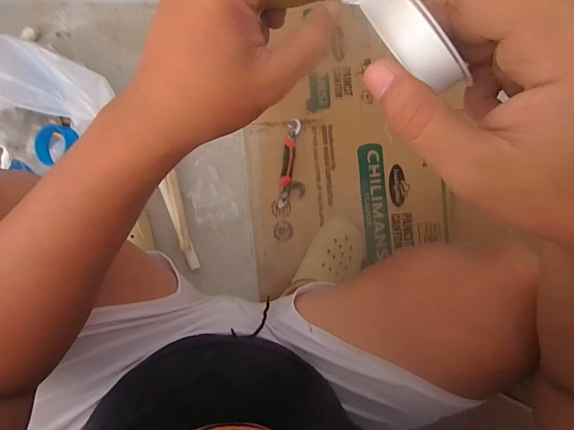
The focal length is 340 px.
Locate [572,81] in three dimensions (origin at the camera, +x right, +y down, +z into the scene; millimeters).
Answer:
(94, -44, 111)

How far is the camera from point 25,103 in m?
0.545

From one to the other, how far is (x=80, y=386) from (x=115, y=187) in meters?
0.289

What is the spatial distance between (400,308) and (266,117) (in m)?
0.498

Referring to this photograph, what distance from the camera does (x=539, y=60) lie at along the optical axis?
115 mm

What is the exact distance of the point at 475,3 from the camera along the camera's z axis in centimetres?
11.8

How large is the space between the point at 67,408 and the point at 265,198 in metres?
0.479

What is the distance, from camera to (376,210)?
0.772m

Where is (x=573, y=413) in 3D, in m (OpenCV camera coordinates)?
(0.223, 0.155, 0.262)

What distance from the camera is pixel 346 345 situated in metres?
0.390

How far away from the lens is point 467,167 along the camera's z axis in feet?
0.450

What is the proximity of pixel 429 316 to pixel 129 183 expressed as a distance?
31.4 centimetres

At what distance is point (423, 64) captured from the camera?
5.99 inches

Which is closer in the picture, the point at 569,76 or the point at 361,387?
the point at 569,76

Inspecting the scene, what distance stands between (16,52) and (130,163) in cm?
53.9

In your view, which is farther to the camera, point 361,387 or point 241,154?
point 241,154

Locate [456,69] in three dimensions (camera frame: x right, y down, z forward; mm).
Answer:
(77, -67, 154)

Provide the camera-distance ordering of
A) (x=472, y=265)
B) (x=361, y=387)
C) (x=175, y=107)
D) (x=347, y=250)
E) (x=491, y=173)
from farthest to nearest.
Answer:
1. (x=347, y=250)
2. (x=361, y=387)
3. (x=472, y=265)
4. (x=175, y=107)
5. (x=491, y=173)

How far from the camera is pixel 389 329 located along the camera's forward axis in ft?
1.224

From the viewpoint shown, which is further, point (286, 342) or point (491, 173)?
point (286, 342)

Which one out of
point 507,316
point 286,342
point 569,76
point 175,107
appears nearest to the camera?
point 569,76

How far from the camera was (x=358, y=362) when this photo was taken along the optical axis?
1.245 feet

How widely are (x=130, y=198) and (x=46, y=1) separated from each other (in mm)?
685
